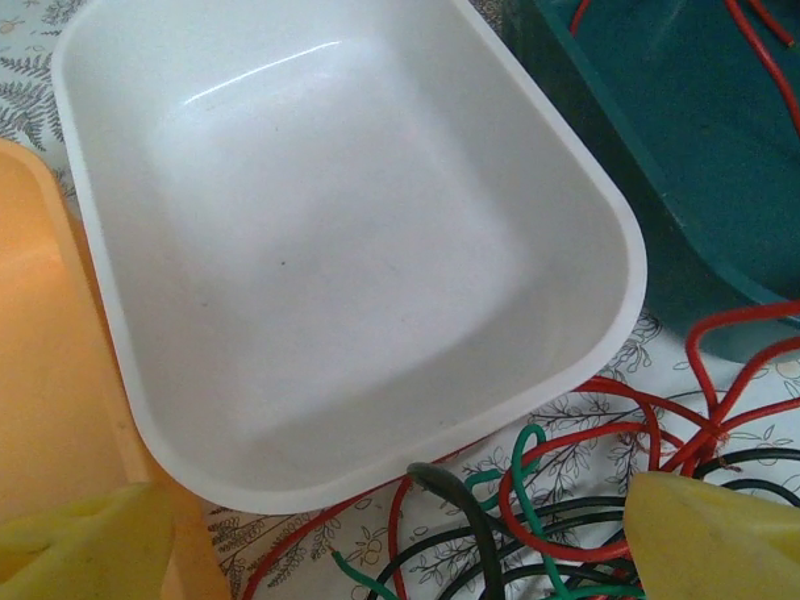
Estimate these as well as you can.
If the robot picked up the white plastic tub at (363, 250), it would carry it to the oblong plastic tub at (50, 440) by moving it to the left in the frame.
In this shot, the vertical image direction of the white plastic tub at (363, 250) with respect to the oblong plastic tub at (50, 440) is up.
